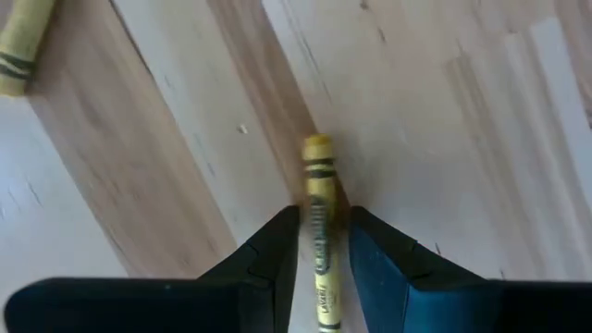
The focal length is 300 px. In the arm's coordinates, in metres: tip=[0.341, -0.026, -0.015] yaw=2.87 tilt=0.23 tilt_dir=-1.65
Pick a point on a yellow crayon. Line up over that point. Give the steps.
Yellow crayon: at (319, 235)
Where the gripper would land: (325, 221)
Offset right in the picture ≈ -0.002 m
Offset up in the picture ≈ -0.003 m
Picture right, in the arm's axes = (cos(yaw), sin(yaw)) = (cos(2.87), sin(2.87)) = (-0.963, 0.268)
Picture up, in the arm's axes = (-sin(yaw), cos(yaw)) = (-0.268, -0.963)
Move = offset right * picture right + offset up * picture up = -0.002 * (-0.963, 0.268) + (-0.003) * (-0.268, -0.963) = (0.003, 0.002) m
New position = tip + move = (0.341, -0.026) + (0.003, 0.002) = (0.344, -0.024) m
Length of the move = sqrt(0.003^2 + 0.002^2) = 0.004 m
Lined up before the move (within 0.02 m)? 0.004 < 0.02, so yes
